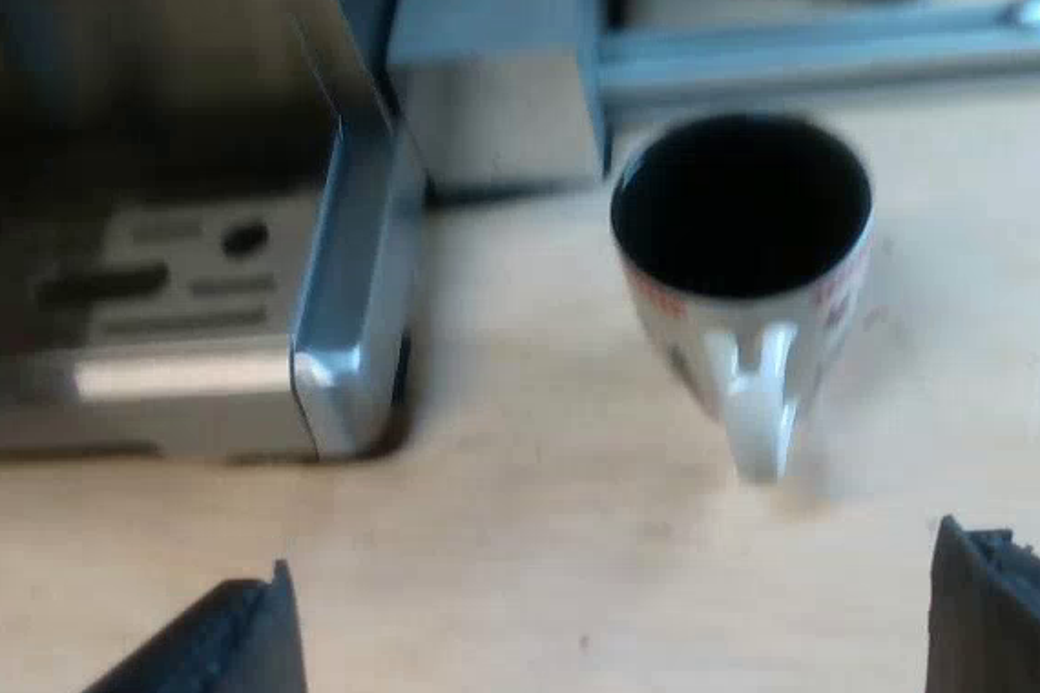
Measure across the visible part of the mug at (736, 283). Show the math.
Real span ≈ 10.7 cm
Edge pixels: (724, 430), (750, 114)
Span in pixels = √((750 − 724)² + (430 − 114)²) = 317 px
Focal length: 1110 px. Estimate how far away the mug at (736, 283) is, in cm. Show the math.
Depth = focal length × real span / span in pixels = 1110 × 10.7 / 317 = 37.5 cm
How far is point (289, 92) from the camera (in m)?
0.45
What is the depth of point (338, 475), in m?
0.44
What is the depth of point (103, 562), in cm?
43.7
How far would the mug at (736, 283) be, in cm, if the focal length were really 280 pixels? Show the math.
Depth = focal length × real span / span in pixels = 280 × 10.7 / 317 = 9.5 cm
